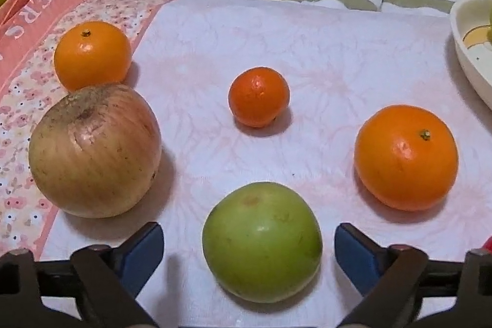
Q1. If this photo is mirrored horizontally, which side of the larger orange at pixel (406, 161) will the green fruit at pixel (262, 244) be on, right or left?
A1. Right.

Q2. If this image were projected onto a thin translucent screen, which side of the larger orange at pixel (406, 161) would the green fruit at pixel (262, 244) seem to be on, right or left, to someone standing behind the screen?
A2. Right.

